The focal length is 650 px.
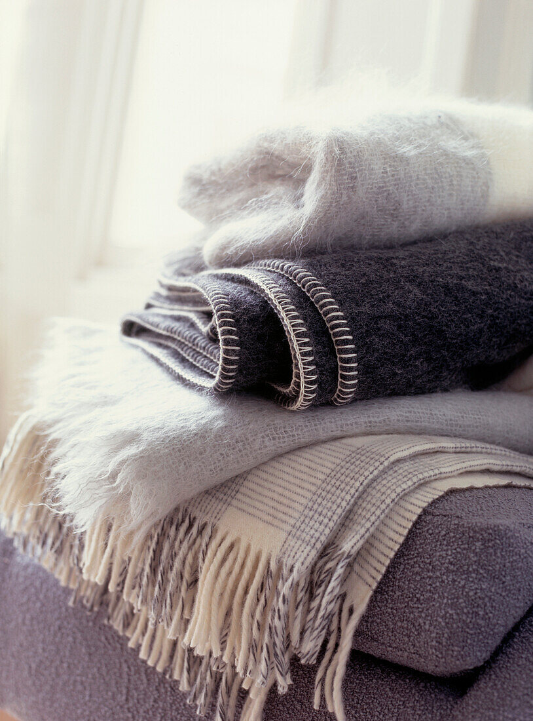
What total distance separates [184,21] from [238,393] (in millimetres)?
957

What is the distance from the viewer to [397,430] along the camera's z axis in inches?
17.2

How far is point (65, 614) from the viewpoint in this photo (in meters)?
0.54

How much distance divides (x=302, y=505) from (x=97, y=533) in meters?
0.15

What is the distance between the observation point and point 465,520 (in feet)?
1.13

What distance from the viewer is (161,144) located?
1.22 metres

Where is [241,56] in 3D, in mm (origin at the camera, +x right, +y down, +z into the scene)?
(-44, -525, 1120)

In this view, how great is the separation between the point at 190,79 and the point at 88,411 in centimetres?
83

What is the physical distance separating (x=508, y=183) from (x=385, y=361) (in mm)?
235

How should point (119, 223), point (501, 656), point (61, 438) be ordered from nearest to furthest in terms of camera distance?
point (501, 656) < point (61, 438) < point (119, 223)

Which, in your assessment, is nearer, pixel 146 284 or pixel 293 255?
pixel 293 255

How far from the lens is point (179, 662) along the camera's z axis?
0.42 meters

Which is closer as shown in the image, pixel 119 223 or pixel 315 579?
pixel 315 579

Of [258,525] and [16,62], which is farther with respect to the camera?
[16,62]

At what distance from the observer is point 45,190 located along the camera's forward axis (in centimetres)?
126

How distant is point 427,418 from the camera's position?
1.48 feet

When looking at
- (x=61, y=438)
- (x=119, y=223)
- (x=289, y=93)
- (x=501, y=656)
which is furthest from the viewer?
(x=119, y=223)

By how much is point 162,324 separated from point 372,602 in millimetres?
272

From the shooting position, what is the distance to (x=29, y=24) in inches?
46.7

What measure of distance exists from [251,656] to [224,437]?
0.12 meters

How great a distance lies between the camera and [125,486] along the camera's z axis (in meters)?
0.38

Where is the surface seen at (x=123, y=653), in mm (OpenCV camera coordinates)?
(-110, 224, 496)

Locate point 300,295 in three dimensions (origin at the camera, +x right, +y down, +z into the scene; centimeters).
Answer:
(2, -4, 40)
